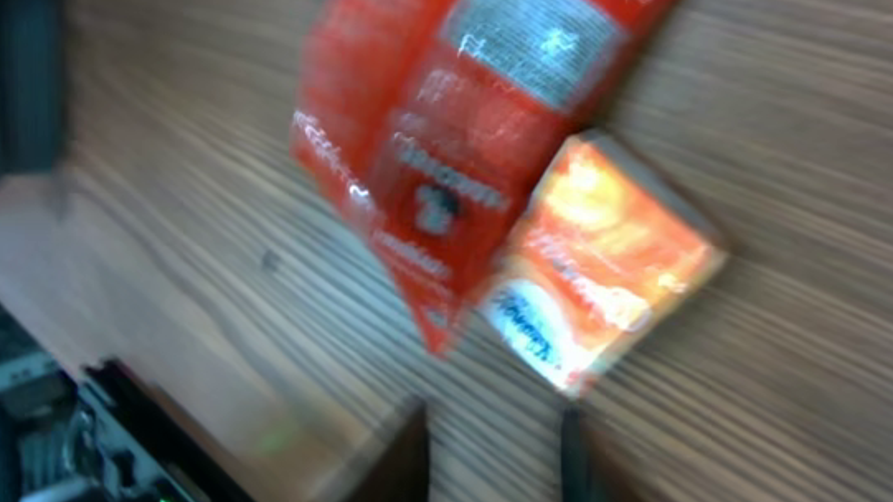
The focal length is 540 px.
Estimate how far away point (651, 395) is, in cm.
19.0
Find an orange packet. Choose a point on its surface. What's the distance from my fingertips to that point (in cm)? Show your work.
Where the fingertips would meet: pixel (494, 421), depth ≈ 9.5 cm
Orange packet: pixel (608, 261), depth ≈ 16.3 cm
Ahead = object depth - fingertip depth = 16.3 - 9.5 = 6.8 cm
Right of the fingertips ≈ 3.4 cm
Down from the fingertips ≈ -2.3 cm
Straight-line distance = √(ahead² + right² + down²) = √(6.8² + 3.4² + (-2.3)²) = 7.9 cm
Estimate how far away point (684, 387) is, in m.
0.18
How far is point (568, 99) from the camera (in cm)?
16.6
